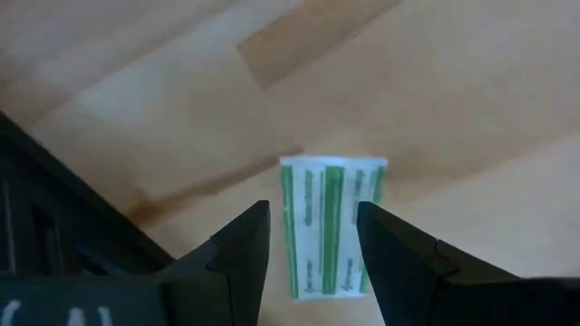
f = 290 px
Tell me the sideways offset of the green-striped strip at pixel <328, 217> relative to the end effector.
right 0.7 cm
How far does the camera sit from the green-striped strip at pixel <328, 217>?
approx. 13.6 cm
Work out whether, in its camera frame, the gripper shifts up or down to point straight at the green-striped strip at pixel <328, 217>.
down
